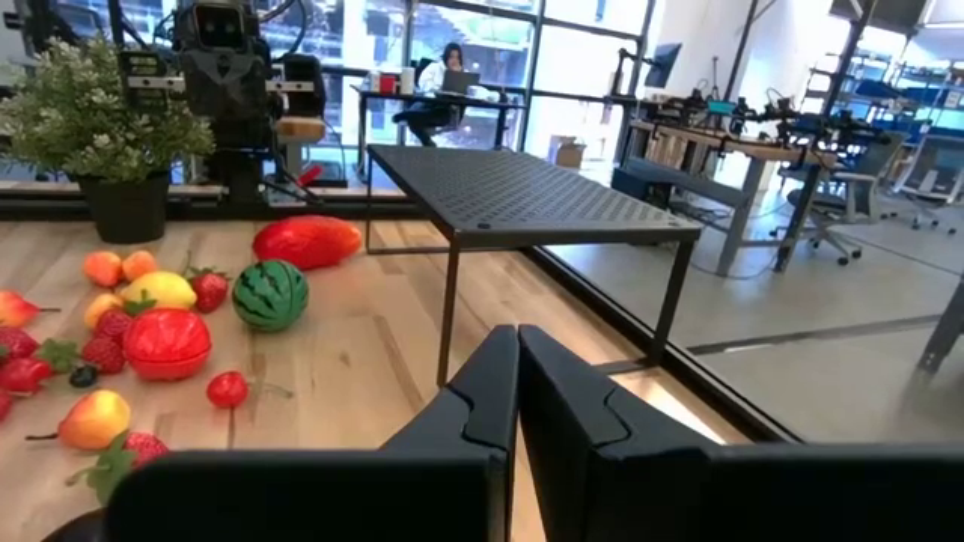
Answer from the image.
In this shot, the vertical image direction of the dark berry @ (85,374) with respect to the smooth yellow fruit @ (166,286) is down.
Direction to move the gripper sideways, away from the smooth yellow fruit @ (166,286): right.
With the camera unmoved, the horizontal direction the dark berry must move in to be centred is right.
